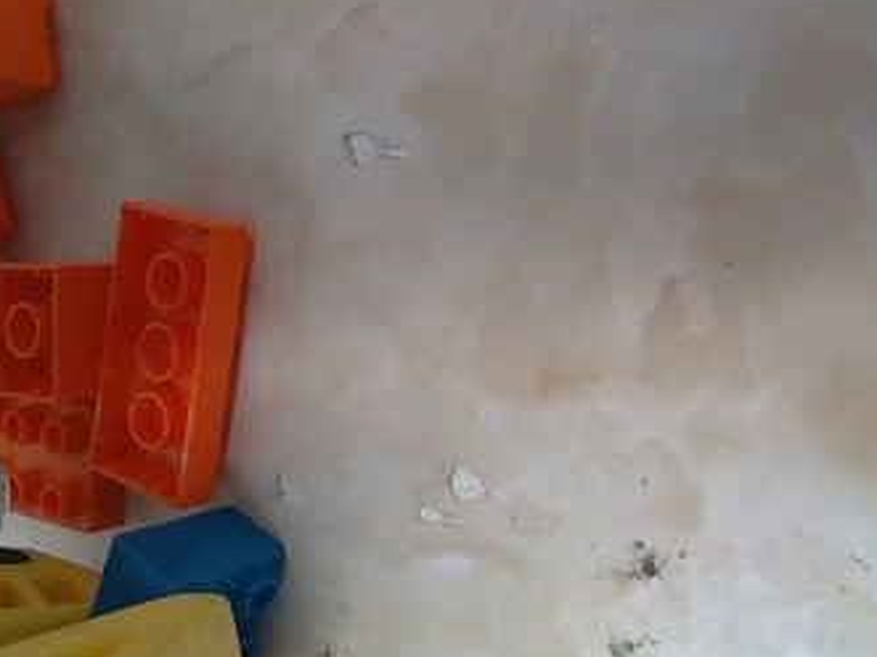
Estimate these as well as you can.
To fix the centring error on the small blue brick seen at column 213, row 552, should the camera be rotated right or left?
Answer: left
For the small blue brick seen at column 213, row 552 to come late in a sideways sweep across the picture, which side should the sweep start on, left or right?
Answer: right
